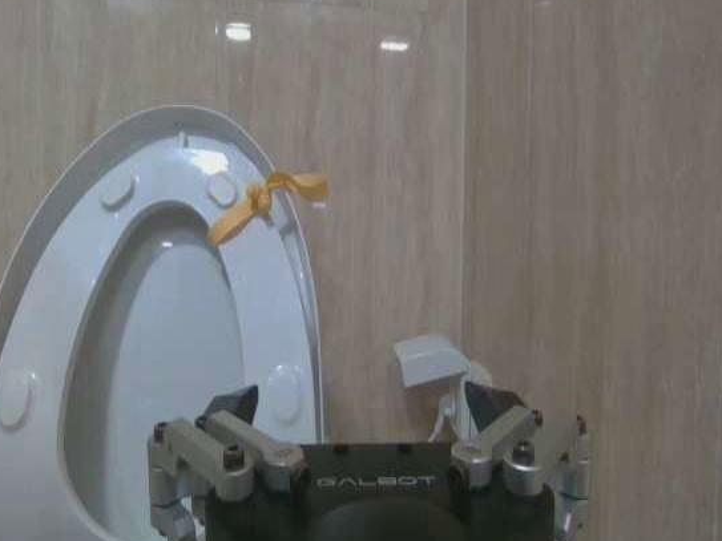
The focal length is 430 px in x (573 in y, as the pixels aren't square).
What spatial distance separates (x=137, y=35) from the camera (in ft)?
2.498

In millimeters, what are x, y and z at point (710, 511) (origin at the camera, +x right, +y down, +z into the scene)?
(261, 135, 324)

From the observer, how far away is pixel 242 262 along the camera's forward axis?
505mm

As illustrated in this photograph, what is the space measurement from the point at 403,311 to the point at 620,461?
0.468 m

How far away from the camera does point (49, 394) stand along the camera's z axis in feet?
1.501

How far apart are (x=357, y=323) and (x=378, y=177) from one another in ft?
0.721

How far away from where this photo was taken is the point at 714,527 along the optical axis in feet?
1.051

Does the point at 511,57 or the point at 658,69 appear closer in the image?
the point at 658,69

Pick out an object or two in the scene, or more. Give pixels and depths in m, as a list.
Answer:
- lid [172,378]: 0.529 m

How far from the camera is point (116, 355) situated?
51.8 centimetres

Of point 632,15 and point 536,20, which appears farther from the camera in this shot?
point 536,20

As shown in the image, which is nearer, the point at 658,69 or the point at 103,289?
the point at 658,69

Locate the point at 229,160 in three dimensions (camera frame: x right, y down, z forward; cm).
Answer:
(-17.2, -10.7, 54.4)

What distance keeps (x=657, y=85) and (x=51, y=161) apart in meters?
0.914

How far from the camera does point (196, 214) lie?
53.1cm

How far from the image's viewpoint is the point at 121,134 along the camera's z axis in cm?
54.8

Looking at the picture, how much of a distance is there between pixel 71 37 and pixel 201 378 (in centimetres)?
57.2

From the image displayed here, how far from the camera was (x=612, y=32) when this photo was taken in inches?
17.53
